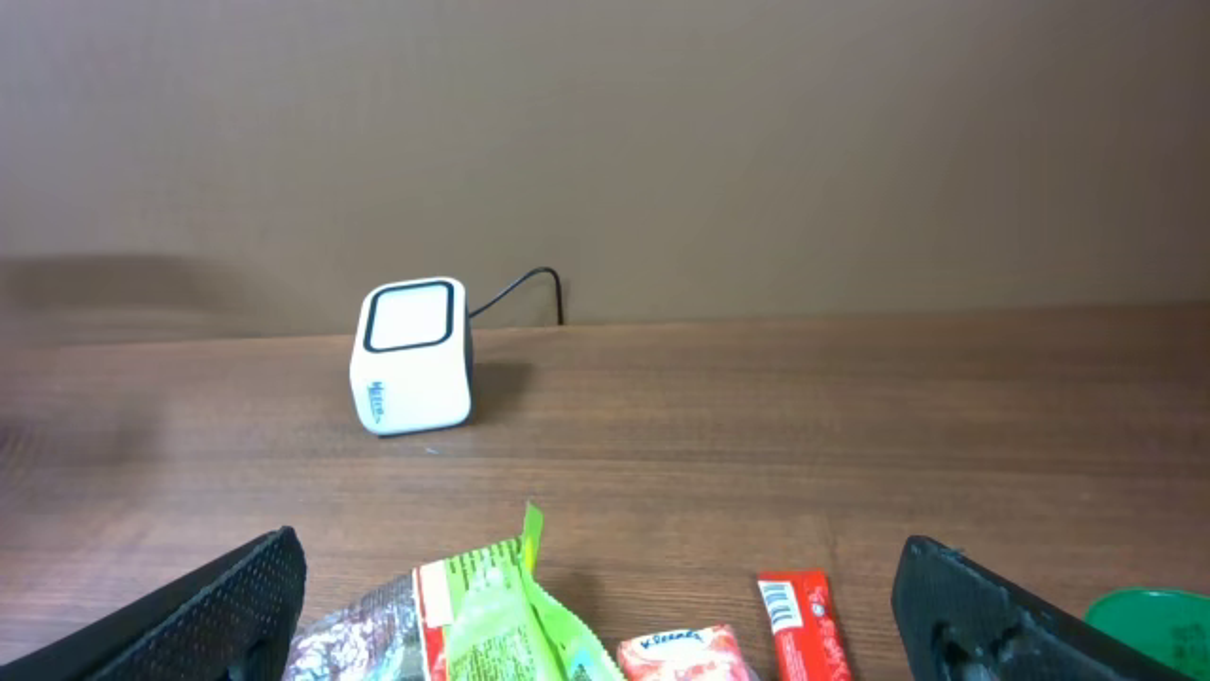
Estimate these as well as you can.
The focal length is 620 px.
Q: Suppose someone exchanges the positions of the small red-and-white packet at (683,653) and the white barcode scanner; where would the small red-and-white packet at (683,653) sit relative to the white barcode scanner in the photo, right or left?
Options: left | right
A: left
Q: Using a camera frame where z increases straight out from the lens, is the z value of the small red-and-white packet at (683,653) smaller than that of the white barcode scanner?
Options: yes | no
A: yes
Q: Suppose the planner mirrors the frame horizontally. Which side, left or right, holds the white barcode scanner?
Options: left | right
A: right
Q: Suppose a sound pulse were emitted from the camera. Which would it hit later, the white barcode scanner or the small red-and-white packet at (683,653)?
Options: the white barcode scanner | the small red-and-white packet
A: the white barcode scanner
